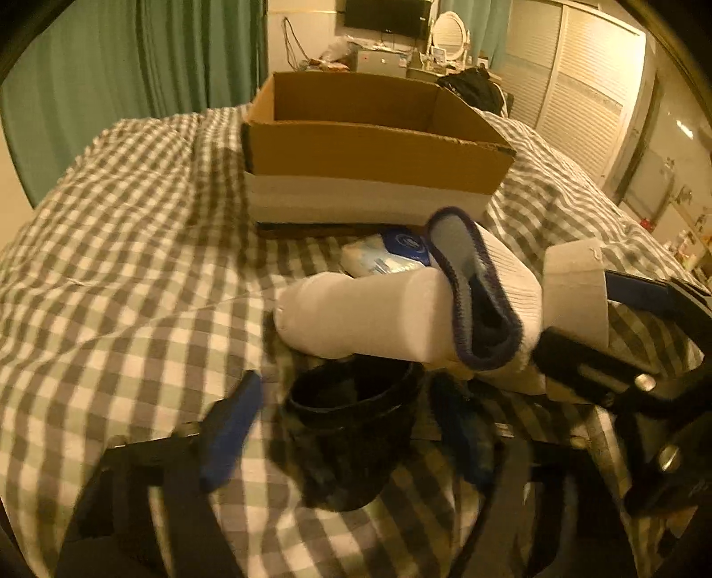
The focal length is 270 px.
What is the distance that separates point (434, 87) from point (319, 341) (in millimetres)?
335

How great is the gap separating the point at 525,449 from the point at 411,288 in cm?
6.5

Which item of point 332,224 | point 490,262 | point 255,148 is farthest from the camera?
point 332,224

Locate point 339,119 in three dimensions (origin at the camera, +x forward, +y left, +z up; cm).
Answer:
(30.4, 1.2, 24.0)

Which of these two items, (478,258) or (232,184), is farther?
(232,184)

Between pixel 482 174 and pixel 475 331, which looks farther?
pixel 482 174

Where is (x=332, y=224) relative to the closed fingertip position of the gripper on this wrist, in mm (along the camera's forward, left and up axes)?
(98, 14, 100)

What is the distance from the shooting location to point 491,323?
0.070 m

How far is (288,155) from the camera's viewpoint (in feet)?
0.553

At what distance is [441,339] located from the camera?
85 mm

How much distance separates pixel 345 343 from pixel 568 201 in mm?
288

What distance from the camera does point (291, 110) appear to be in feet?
0.942

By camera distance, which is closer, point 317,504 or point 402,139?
point 317,504

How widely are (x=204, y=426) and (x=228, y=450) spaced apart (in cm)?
1.1

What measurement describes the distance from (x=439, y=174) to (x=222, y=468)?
223 mm

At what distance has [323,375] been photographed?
4.71 inches

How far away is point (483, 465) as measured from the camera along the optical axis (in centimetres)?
6.1

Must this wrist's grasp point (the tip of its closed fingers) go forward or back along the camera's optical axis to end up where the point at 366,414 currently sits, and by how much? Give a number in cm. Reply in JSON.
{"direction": "back", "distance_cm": 4.0}

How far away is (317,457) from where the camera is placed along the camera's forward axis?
9.7cm

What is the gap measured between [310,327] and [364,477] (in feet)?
0.231

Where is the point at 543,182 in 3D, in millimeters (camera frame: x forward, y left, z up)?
(242, -232, 141)

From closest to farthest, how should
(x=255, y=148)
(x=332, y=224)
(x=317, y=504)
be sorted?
(x=317, y=504)
(x=255, y=148)
(x=332, y=224)

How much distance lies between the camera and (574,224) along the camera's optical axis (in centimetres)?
18.1

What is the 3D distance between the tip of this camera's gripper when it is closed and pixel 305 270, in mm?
98

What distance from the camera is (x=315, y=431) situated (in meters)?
0.093

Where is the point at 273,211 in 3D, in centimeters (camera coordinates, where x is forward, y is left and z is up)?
(20.8, 6.1, 7.3)

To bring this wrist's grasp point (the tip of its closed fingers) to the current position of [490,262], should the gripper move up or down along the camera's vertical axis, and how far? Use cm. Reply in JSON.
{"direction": "up", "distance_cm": 4.6}
